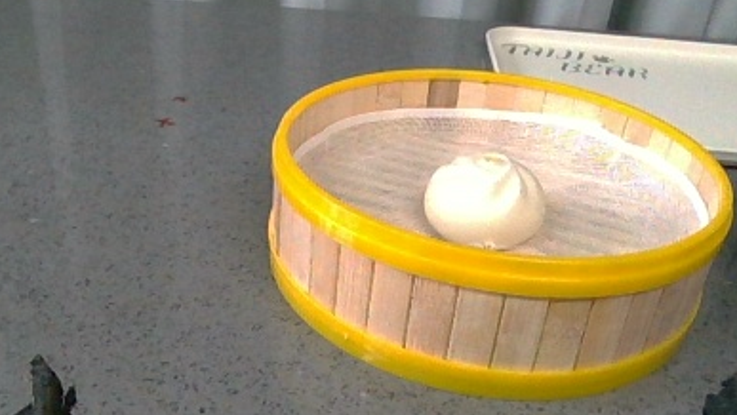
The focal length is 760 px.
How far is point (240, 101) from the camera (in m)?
0.579
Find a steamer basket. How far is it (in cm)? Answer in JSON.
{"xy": [442, 315], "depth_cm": 29.8}
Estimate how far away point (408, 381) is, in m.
0.319
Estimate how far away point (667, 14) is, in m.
0.778
